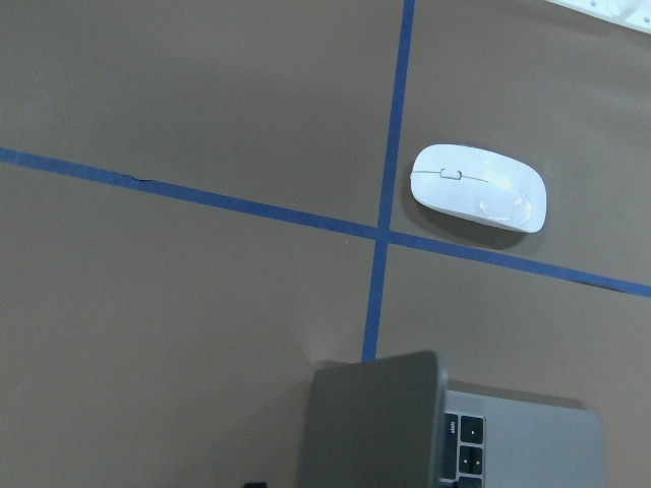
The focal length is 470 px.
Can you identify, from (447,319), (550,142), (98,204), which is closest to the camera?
(98,204)

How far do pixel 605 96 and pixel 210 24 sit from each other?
35.7 cm

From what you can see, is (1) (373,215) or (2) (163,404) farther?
(1) (373,215)

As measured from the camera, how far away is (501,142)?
0.398 meters

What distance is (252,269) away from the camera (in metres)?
0.329

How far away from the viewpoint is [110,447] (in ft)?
0.927

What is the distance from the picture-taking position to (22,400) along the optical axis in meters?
0.280

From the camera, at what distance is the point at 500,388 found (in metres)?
0.342

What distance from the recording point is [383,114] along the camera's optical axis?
384 mm

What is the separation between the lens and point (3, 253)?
0.981ft

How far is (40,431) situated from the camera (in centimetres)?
27.7

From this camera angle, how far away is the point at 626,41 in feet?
1.497

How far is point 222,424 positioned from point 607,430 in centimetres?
28.2

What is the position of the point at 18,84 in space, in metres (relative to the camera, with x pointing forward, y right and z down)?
(0.329, -0.215, -0.113)

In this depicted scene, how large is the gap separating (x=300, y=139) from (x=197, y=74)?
0.303 feet

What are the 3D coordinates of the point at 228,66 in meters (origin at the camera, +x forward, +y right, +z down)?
(0.367, -0.075, -0.140)

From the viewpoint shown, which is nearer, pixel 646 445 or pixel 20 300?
pixel 20 300

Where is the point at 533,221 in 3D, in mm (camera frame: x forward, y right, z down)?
(366, 161, -19)

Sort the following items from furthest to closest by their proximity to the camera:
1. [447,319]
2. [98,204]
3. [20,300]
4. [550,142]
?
1. [550,142]
2. [447,319]
3. [98,204]
4. [20,300]

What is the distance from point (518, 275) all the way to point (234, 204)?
224 millimetres

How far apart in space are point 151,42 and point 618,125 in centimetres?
40.8

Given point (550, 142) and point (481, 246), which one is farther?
point (550, 142)

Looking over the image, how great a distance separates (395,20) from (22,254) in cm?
34.3
